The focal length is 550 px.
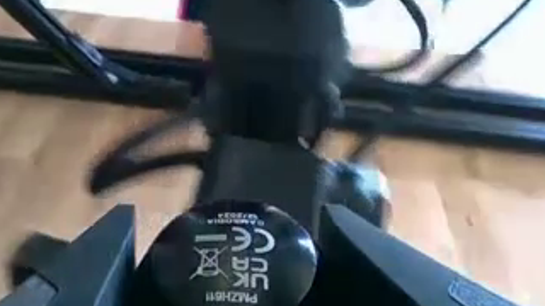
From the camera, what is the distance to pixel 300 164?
22.5cm

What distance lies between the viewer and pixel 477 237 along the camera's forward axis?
45.4cm

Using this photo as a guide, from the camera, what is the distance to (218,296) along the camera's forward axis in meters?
0.083

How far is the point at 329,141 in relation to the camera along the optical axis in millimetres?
524

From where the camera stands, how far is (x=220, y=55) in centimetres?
23.1

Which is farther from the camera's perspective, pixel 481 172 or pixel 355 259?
pixel 481 172

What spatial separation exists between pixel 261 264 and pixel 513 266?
0.397m

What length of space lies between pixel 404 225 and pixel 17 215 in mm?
300

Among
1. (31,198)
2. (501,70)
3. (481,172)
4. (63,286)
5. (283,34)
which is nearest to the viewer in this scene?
(63,286)

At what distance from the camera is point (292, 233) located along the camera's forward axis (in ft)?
0.303

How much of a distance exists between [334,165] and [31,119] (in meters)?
0.356

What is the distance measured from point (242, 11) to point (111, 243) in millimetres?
181

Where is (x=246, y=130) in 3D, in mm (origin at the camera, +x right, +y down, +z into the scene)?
(-13, -10, 249)

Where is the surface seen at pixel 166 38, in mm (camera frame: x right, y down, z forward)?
(-120, -129, 602)

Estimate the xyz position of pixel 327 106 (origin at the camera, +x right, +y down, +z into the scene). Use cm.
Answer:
(2.4, -2.2, 25.9)

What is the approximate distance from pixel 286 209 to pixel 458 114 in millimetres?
406

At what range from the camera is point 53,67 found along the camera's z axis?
0.528 meters

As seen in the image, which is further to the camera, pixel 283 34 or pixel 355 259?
pixel 283 34

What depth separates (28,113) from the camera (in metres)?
0.490

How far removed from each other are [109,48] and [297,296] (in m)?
0.518

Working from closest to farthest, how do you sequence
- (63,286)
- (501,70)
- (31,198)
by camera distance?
(63,286), (31,198), (501,70)

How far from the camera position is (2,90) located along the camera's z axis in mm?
510
